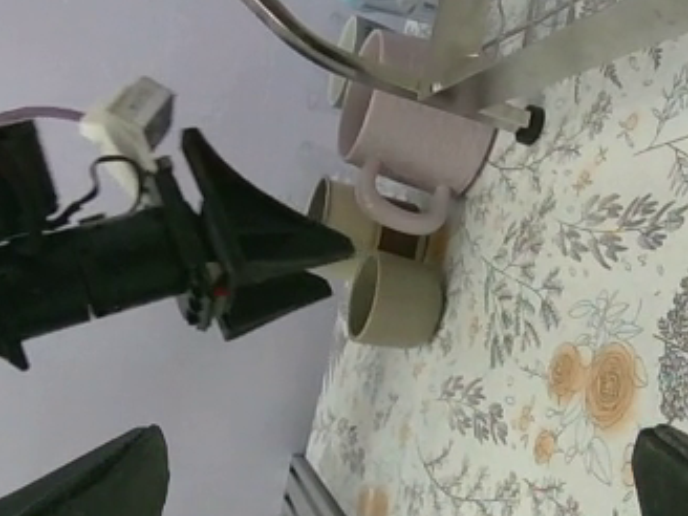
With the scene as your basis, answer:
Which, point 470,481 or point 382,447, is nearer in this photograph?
point 470,481

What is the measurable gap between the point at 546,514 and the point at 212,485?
56.0cm

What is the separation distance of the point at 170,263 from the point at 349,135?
172mm

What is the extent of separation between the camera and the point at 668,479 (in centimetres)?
12.4

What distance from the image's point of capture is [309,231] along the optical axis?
1.653 feet

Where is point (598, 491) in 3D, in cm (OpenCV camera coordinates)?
(11.0, 10.1, 34.1)

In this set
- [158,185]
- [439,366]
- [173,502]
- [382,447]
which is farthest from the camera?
[173,502]

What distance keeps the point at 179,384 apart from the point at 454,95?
514 mm

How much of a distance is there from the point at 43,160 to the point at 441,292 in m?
0.265

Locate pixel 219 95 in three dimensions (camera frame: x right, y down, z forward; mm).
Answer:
(-123, -160, 848)

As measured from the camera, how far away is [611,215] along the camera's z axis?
387 millimetres

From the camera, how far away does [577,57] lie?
34.0 cm

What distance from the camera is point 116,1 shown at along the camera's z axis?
0.824 metres

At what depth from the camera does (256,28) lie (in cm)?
85.3

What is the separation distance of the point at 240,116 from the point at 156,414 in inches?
12.43

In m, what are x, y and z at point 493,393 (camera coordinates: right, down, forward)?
(0.086, 0.078, 0.461)

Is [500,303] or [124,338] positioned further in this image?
[124,338]

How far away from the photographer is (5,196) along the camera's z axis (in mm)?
453

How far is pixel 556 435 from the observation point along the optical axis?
384 mm

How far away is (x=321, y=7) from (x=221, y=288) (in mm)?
473

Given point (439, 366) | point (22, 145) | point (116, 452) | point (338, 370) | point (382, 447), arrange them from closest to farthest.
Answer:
point (116, 452)
point (22, 145)
point (439, 366)
point (382, 447)
point (338, 370)

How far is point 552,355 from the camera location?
40.8 cm

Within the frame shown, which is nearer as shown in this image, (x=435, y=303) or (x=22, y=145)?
(x=22, y=145)
